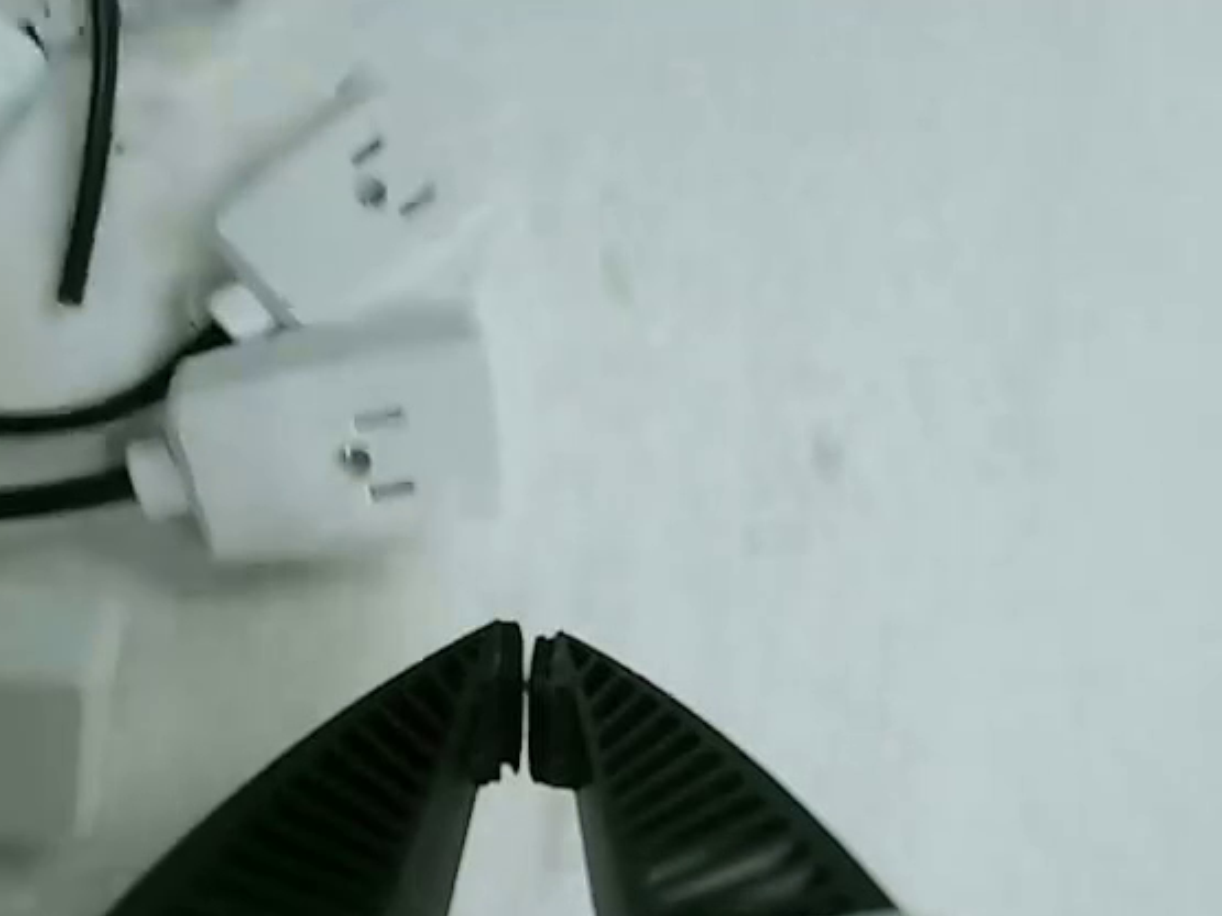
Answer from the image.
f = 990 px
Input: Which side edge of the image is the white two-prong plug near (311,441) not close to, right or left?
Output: right
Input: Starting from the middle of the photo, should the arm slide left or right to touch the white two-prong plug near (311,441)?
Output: left
